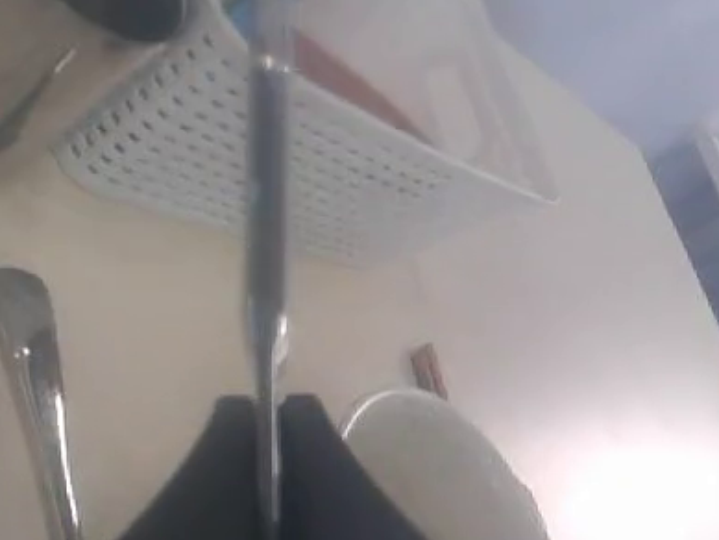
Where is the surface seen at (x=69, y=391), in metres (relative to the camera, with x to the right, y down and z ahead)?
(-0.090, 0.038, 0.276)

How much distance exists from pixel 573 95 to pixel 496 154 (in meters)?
0.613

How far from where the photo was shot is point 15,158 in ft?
0.889

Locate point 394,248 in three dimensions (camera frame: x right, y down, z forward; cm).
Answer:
(1.6, -1.0, 42.1)

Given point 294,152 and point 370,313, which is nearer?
point 294,152

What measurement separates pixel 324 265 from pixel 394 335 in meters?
0.052

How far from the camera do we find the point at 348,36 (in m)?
0.486

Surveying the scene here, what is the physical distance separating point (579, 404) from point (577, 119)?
1.406 ft

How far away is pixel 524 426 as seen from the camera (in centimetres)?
50.9

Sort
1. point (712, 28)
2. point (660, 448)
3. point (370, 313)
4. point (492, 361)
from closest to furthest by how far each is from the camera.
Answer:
point (370, 313) < point (492, 361) < point (660, 448) < point (712, 28)

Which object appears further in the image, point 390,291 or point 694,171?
point 694,171

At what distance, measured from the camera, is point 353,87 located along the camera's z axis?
457 mm

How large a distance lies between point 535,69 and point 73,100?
2.340 ft

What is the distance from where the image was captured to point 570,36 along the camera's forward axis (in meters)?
0.920

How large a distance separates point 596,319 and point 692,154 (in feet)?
1.927

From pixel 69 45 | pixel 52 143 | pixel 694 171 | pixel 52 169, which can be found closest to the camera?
pixel 69 45

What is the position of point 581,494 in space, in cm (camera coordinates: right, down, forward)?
(12.0, 12.3, 52.1)

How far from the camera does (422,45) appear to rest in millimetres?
475

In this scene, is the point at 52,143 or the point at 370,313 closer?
the point at 52,143

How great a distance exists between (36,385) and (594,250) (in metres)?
0.578

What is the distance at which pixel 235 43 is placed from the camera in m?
0.254

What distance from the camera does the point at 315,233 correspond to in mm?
387

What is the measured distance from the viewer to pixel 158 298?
1.078ft
